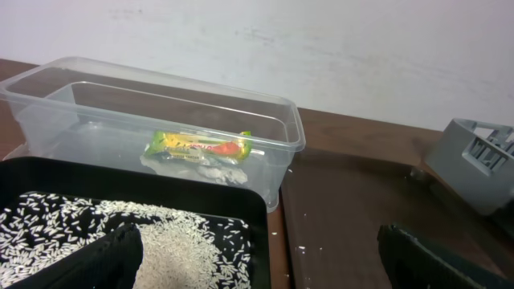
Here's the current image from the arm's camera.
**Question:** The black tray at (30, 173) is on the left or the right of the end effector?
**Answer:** Left

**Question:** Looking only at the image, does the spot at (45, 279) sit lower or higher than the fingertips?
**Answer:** Lower

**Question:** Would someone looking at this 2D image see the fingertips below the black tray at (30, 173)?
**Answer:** Yes

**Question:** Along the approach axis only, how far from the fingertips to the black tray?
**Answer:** 15.8 cm

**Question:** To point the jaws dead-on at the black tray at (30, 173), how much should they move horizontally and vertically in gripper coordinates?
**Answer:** Left 23.8 cm, down 7.4 cm

